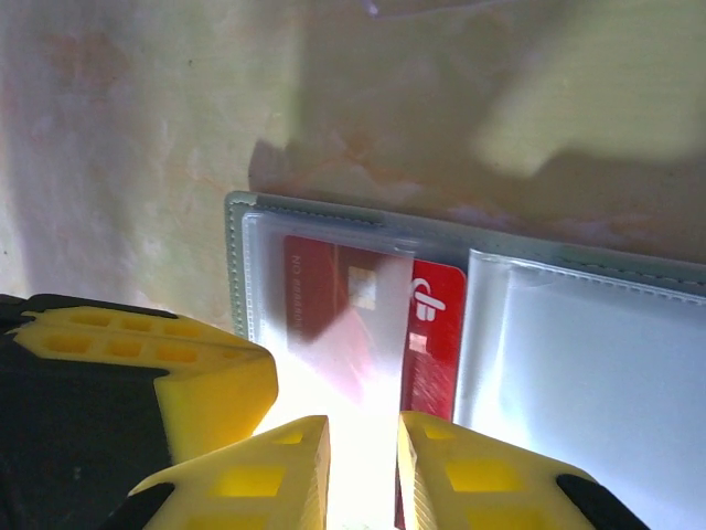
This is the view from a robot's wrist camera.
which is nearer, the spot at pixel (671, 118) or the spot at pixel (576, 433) Going with the spot at pixel (671, 118).
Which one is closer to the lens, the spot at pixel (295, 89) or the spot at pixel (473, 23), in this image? The closer one is the spot at pixel (473, 23).
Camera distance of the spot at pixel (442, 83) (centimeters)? It's 9.6 centimetres away.
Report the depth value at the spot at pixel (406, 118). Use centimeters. I'd estimate 10.3 centimetres.
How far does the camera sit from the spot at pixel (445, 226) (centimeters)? About 10.5 centimetres.
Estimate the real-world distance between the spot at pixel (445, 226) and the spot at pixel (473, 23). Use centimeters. Roughly 4.4 centimetres.
